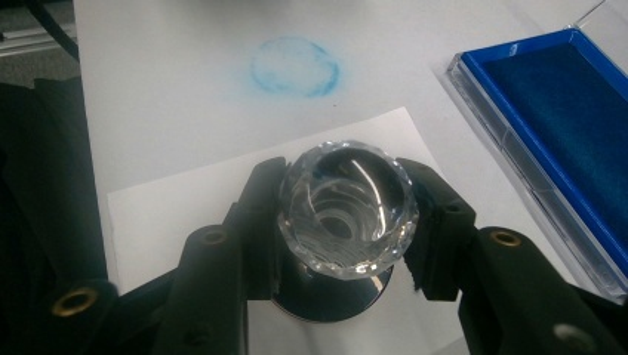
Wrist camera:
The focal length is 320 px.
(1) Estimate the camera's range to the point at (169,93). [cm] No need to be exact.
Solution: 16
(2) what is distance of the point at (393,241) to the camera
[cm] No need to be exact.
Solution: 8
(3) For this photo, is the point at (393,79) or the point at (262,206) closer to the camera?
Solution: point at (262,206)
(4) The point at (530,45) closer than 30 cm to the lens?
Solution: Yes
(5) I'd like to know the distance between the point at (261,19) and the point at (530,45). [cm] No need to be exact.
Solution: 16
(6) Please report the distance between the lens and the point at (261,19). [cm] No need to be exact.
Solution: 19
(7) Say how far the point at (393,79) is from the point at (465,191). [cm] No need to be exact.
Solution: 7
